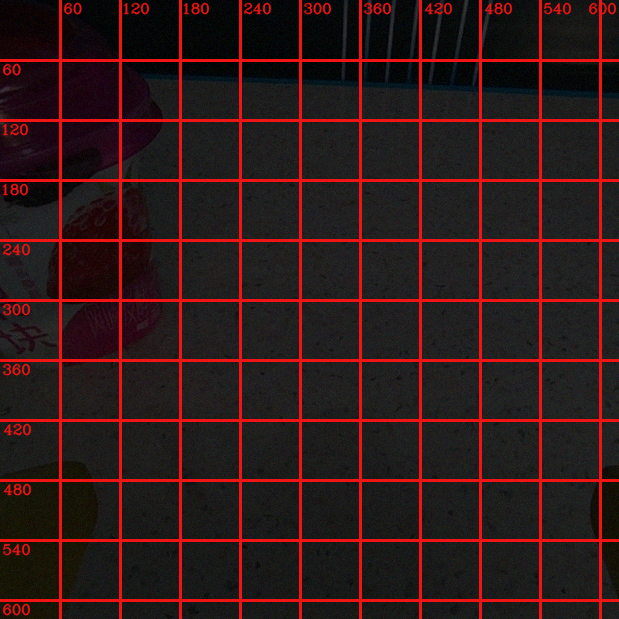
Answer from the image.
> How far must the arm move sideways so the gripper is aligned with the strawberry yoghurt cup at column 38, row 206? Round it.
Estimate: 9cm to the left.
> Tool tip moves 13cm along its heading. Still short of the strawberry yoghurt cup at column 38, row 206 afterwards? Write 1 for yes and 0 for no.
0
